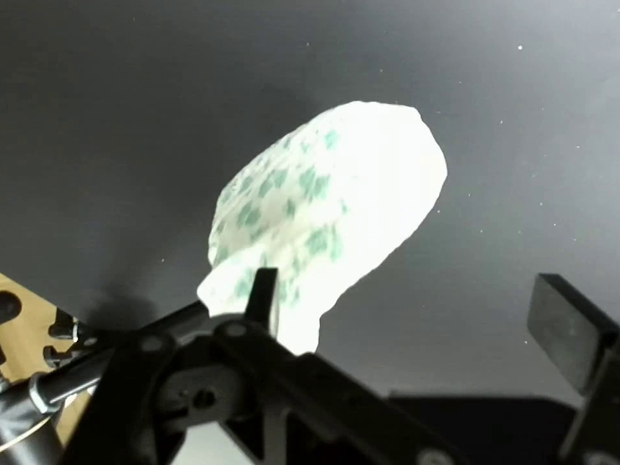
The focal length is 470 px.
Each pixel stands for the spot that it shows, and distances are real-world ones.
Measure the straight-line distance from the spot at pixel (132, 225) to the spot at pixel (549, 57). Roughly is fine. ~412mm.
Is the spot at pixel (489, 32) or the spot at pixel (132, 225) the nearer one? The spot at pixel (489, 32).
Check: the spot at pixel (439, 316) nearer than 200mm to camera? No.
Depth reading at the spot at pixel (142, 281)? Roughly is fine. ~512mm.
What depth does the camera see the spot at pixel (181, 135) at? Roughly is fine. ~443mm.
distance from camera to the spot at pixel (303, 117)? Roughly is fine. ~424mm.
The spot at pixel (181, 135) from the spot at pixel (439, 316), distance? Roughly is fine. ~312mm.
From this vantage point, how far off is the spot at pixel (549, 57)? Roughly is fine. ~381mm.
